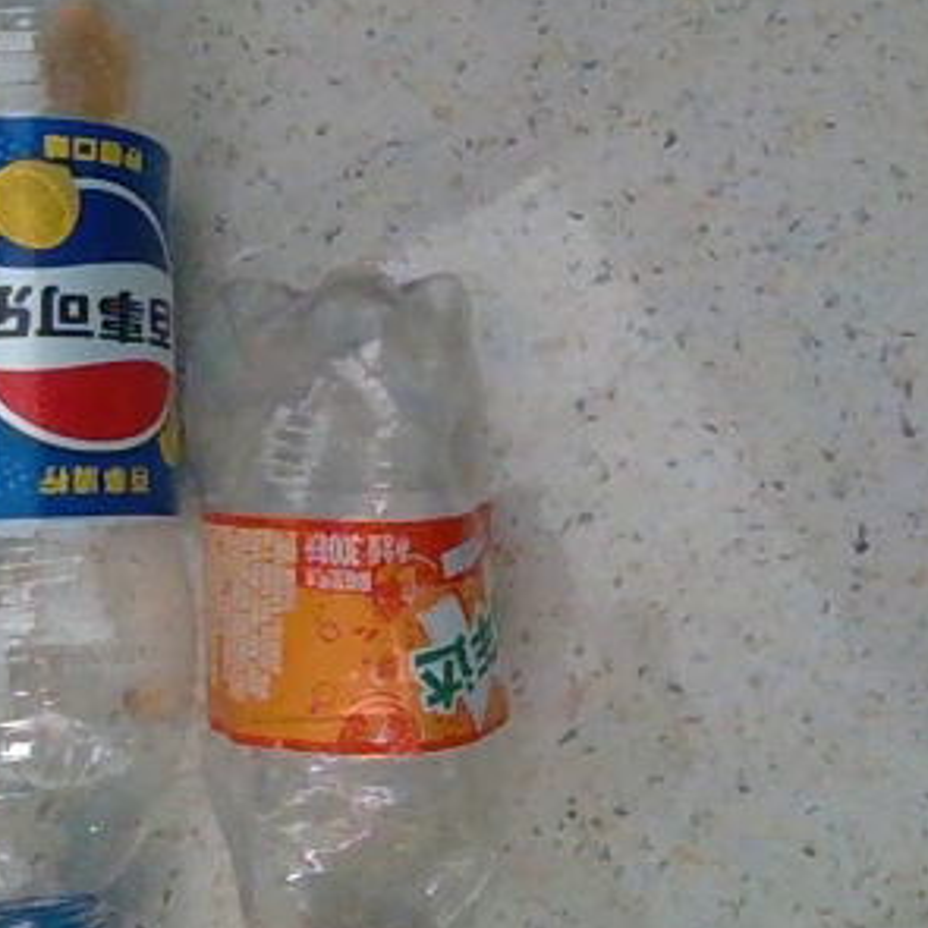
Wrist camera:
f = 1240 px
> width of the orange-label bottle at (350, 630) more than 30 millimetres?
Yes
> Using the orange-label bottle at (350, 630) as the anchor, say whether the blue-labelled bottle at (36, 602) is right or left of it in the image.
Left
